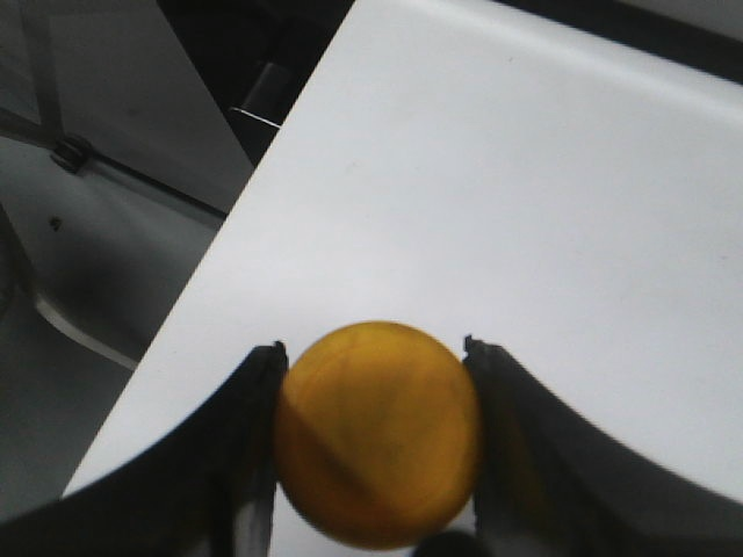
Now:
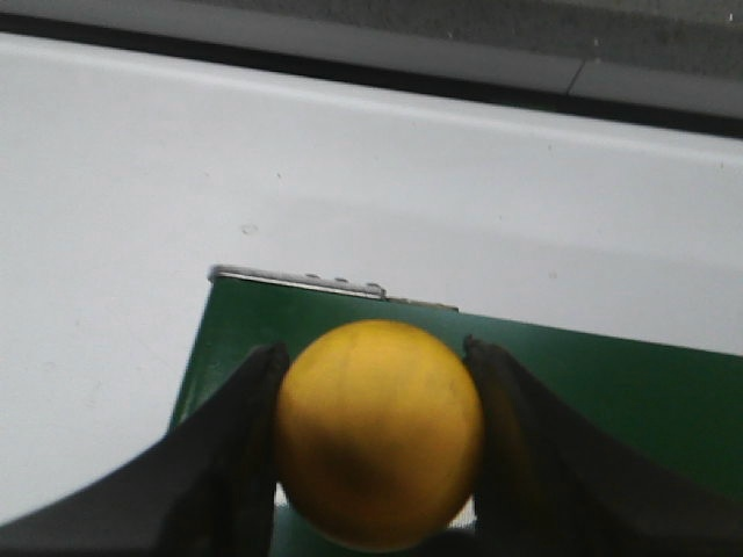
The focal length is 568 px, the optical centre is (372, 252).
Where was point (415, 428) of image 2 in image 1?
moved
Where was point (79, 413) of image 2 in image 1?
out of view
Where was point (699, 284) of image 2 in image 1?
out of view
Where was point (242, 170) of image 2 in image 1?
out of view
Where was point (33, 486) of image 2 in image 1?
out of view
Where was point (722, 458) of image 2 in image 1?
out of view
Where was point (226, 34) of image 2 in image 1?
out of view
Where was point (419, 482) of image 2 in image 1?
moved
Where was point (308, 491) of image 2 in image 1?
on the gripper
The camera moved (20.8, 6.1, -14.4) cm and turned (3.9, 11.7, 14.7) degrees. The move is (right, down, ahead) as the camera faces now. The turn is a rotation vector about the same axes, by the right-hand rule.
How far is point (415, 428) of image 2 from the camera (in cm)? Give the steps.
In image 1: it moved, so can't triangulate
Depth by eye ≈ 9.9 cm
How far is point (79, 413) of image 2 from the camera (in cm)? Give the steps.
In image 1: out of view, so can't triangulate
Depth by eye ≈ 29.1 cm
